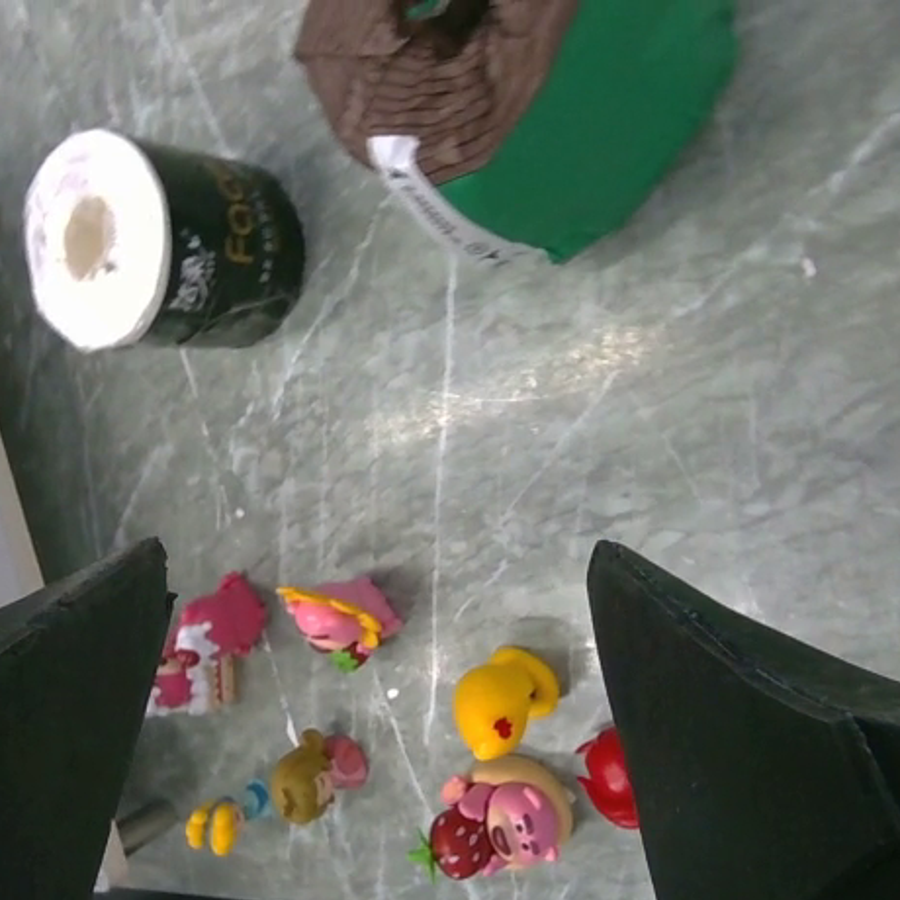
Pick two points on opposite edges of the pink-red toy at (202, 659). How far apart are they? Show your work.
True size ≈ 9.2 cm
Edges: (180, 711), (240, 575)
Apparent size = √((240 − 180)² + (711 − 575)²) = 149 px
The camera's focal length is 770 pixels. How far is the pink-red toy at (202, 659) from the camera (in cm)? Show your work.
Distance = focal length × true size ÷ apparent size = 770 × 9.2 ÷ 149 = 47.5 cm
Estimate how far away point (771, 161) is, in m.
0.293
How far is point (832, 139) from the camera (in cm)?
28.2
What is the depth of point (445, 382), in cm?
38.4
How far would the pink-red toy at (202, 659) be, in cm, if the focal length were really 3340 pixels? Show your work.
Distance = focal length × true size ÷ apparent size = 3340 × 9.2 ÷ 149 = 206.2 cm
